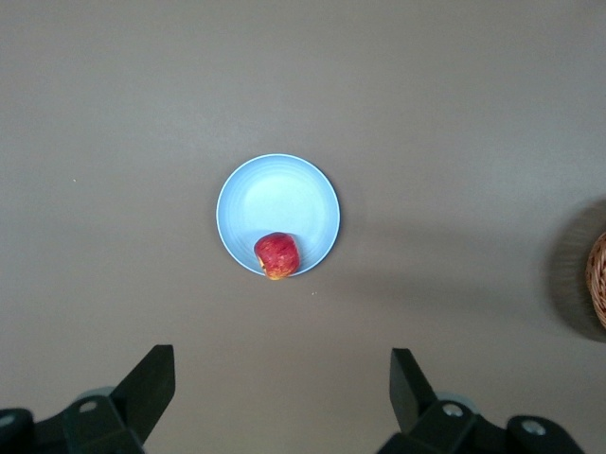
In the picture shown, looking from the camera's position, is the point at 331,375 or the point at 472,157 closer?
the point at 472,157

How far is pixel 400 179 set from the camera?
59.6cm

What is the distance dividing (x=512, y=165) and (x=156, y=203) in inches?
23.26

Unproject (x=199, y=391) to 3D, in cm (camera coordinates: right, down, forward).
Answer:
(-19.7, 29.6, 67.4)

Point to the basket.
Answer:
[598, 278]

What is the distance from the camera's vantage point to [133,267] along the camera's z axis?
648 mm

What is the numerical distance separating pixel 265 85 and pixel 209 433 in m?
0.63

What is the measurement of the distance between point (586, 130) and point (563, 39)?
5.58 inches

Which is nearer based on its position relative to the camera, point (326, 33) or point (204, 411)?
point (326, 33)

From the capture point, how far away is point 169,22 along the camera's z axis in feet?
1.92

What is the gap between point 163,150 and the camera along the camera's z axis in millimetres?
615

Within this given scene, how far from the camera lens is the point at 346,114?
0.59 metres

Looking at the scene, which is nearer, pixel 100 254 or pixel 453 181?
pixel 453 181

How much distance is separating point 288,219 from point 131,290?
314 mm

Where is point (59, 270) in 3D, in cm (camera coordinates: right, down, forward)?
(-44.7, 7.1, 65.9)

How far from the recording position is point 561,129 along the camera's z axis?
568mm

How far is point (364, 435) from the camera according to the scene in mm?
663

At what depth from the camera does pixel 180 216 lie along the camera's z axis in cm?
62.9
